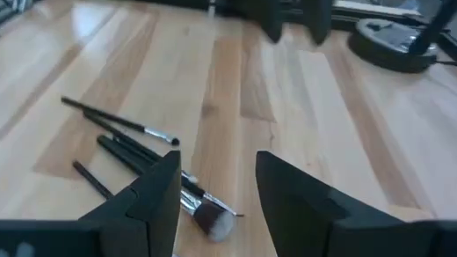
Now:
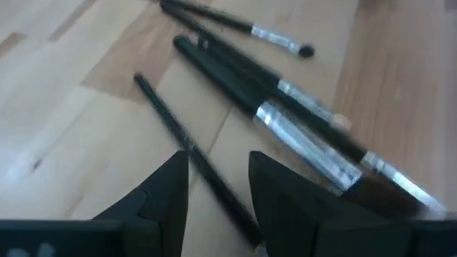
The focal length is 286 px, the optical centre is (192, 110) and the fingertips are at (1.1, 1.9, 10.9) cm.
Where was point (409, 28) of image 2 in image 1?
[225, 127]
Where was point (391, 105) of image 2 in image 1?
[216, 169]
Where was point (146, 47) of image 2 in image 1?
[76, 143]
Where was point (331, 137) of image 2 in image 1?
[189, 187]
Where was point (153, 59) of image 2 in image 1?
[83, 151]
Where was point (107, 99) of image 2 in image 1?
[55, 180]
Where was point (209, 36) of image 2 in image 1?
[119, 134]
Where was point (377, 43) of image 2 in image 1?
[210, 135]
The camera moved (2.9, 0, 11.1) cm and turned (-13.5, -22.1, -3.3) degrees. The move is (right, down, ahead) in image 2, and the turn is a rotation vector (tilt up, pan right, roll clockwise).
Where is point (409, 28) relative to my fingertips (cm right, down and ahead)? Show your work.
Same point in image 1: (225, 127)
Lens distortion: small
Corrected for the turn = (225, 127) rotated by (13.5, 22.1, 3.3) degrees = (351, 62)
Shift in x = 351 − 409 = -58 px
Pixels from centre = 351 − 192 = 159 px
Depth = (focal length × move right − pixels from centre × move ahead) ÷ shift = (286 × 2.9 − 159 × 11.1) ÷ (-58) = (829.4 − 1764.9) ÷ (-58) = -935.5 ÷ (-58) = 16.1 cm
Right of the camera ≈ 12.4 cm
Down from the camera ≈ -4.7 cm
From the fingertips = (right, down, depth) − fingertips = (12.4, -4.7, 16.1) − (1.1, 1.9, 10.9) = (11.3, -6.6, 5.2) cm
Is that point where the fingertips would close? no
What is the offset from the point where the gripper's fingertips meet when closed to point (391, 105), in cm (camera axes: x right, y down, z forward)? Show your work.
Same point in image 1: (216, 169)
Lens distortion: small
Corrected for the turn = (216, 169) rotated by (13.5, 22.1, 3.3) degrees = (334, 108)
Shift in x = 334 − 391 = -57 px
Pixels from centre = 334 − 192 = 142 px
Depth = (focal length × move right − pixels from centre × move ahead) ÷ shift = (286 × 2.9 − 142 × 11.1) ÷ (-57) = (829.4 − 1576.2) ÷ (-57) = -746.8 ÷ (-57) = 13.1 cm
Right of the camera = (x − centre x) × depth ÷ focal length = (391 − 192) × 13.1 ÷ 286 = 9.1 cm
Down from the camera = (y − centre y) × depth ÷ focal length = (105 − 110) × 13.1 ÷ 286 = -0.2 cm
From the fingertips = (right, down, depth) − fingertips = (9.1, -0.2, 13.1) − (1.1, 1.9, 10.9) = (8.0, -2.1, 2.2) cm
Is that point where the fingertips would close? no
